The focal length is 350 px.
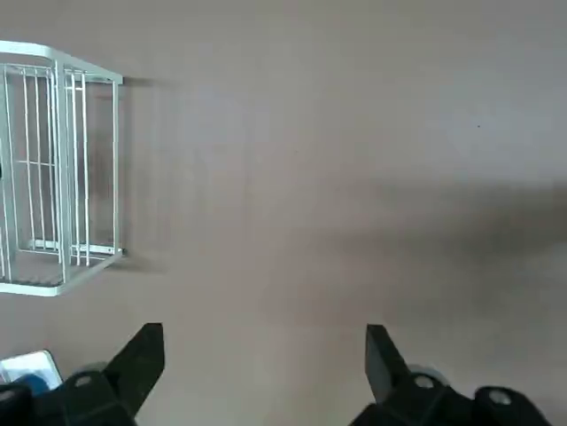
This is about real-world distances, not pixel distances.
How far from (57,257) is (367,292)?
0.58 meters

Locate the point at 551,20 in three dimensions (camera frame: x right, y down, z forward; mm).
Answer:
(406, -300, 523)

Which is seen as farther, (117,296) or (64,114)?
(117,296)

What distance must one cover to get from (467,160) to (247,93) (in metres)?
0.38

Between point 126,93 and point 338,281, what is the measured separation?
49.0 centimetres

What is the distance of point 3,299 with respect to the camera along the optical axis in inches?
26.04

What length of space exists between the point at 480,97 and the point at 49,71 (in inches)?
27.98

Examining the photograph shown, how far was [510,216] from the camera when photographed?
1.909 feet

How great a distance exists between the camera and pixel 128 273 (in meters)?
0.64

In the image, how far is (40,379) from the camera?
27.15 inches

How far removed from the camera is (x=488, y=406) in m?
0.09

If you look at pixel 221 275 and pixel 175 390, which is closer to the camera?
pixel 221 275

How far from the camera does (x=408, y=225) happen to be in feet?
1.95

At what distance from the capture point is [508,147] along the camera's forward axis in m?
0.56

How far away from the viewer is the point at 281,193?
594 mm

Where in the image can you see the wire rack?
(53, 169)

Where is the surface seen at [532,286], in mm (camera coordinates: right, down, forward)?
(439, 121, 603)

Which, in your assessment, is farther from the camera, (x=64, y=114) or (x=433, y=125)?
(x=433, y=125)
